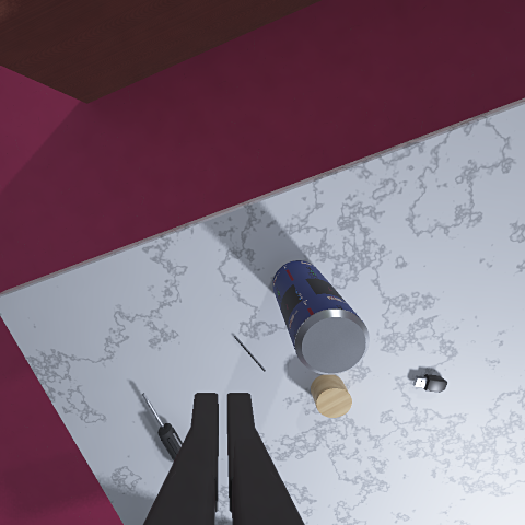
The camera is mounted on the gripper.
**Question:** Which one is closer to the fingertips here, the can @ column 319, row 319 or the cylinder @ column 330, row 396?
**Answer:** can

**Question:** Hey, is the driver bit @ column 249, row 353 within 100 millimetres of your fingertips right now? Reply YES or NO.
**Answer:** NO

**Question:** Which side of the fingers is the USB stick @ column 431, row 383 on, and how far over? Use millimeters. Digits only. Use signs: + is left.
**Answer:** -242

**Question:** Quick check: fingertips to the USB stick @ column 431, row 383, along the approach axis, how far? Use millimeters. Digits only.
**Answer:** 220

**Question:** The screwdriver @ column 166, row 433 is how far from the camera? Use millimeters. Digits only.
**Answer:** 406

